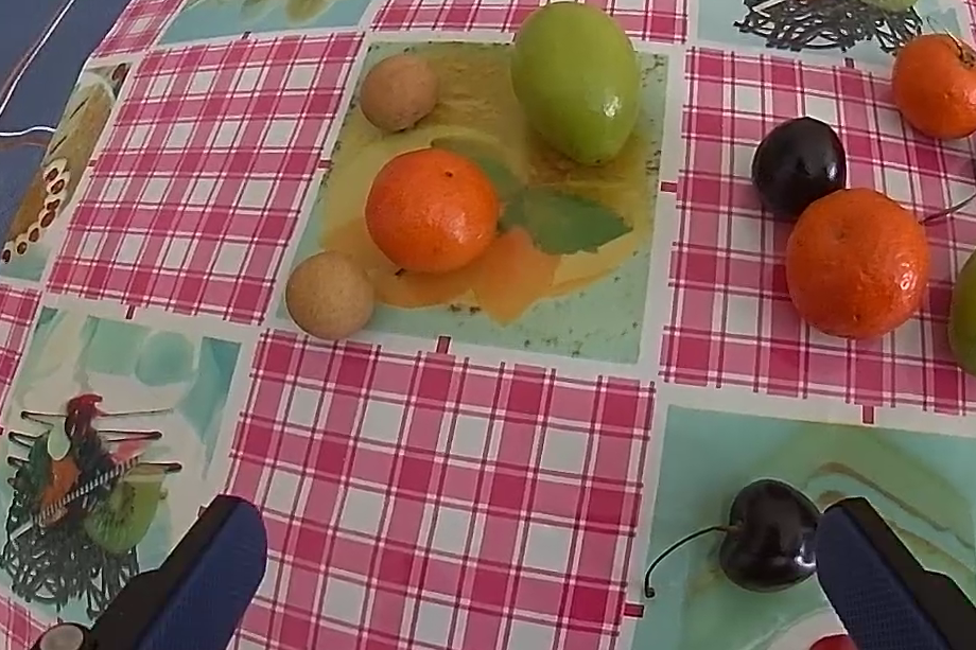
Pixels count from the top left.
range to the orange tomato-like fruit near column 855, row 245:
5.9 in.
the small round tan fruit near column 330, row 293 width estimate:
1.0 in.
spatial distance the orange tomato-like fruit near column 855, row 245 to the small round tan fruit near column 330, row 293:
5.5 in.
